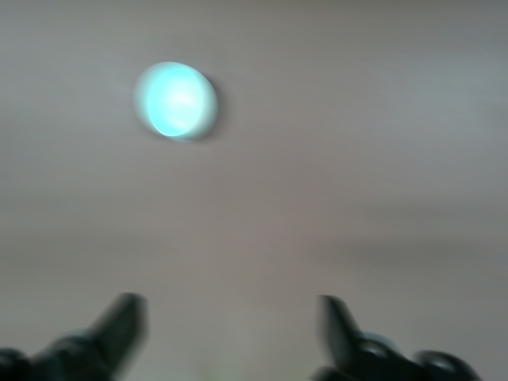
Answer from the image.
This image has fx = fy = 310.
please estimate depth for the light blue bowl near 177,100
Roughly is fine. 547 mm
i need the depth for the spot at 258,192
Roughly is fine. 574 mm
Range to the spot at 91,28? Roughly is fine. 537 mm
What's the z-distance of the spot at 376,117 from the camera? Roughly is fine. 537 mm
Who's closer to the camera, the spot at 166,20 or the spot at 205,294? the spot at 166,20
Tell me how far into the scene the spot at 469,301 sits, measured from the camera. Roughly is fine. 588 mm
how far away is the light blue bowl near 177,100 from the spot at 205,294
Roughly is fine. 379 mm
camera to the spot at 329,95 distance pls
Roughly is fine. 534 mm
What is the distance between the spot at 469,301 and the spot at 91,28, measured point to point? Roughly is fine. 864 mm
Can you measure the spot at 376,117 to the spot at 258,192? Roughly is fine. 248 mm
